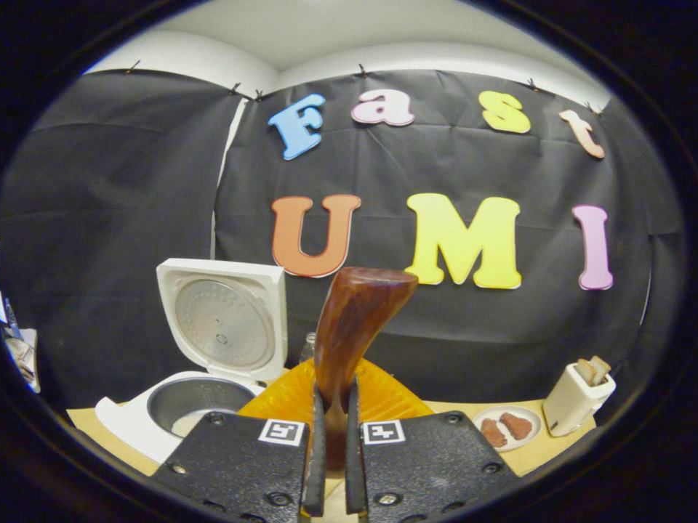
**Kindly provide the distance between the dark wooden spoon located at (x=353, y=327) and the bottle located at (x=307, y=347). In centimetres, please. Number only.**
52.0

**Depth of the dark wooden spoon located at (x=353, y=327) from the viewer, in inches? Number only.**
3.2

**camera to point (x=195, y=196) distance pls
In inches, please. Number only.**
29.3

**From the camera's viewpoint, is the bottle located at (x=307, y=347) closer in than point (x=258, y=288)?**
No.

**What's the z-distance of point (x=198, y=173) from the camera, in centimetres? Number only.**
73.4

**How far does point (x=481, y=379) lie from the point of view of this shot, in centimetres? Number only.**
55.5

